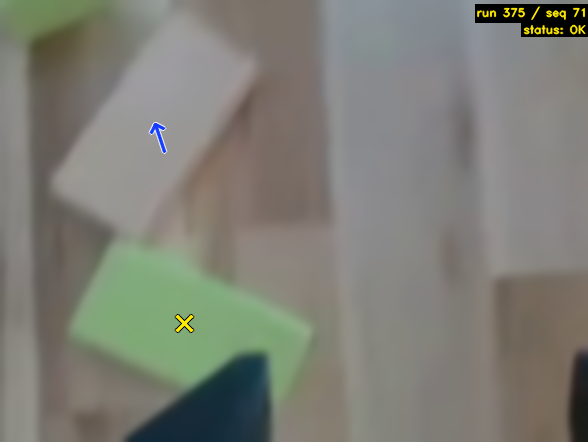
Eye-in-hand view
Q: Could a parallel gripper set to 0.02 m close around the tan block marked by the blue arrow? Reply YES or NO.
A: NO.
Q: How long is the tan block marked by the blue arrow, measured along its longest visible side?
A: 0.064 m.
